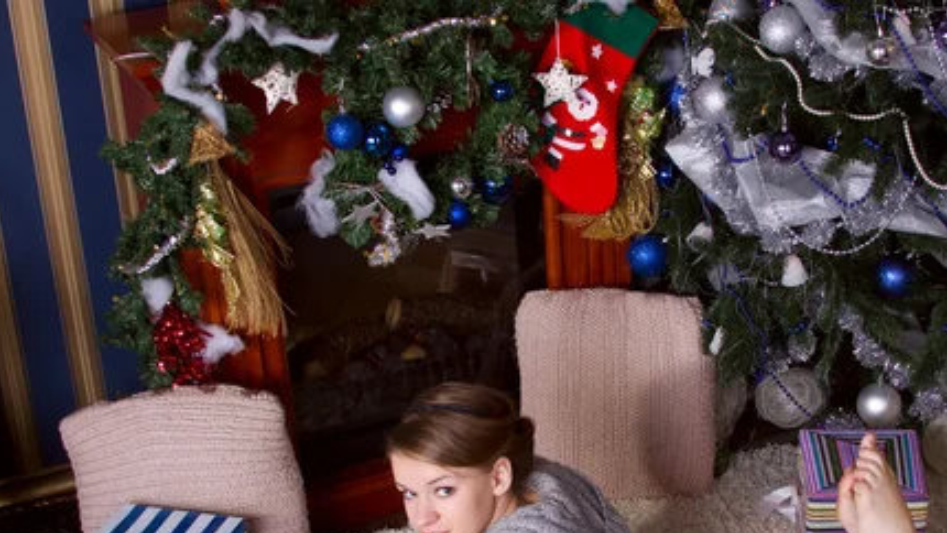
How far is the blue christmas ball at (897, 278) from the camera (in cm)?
302.7
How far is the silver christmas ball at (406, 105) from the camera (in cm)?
268.3
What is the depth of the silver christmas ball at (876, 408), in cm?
325.4
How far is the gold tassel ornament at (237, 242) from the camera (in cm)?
272.1
